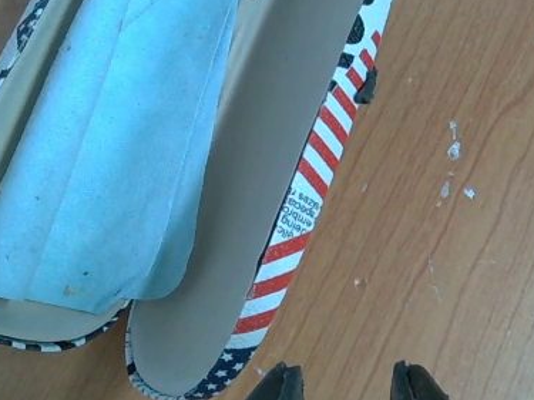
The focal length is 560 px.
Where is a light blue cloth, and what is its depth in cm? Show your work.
Location: (86, 231)
Opposite edges: (52, 69), (209, 143)
Apparent size = sqrt((209 - 52)^2 + (143 - 69)^2) = 174 px
Real size ≈ 5.0 cm
Depth = focal length * real size / apparent size = 560 * 5.0 / 174 = 16.1 cm
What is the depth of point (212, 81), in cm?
18.9
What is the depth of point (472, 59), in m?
0.219
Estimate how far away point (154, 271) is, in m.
0.170
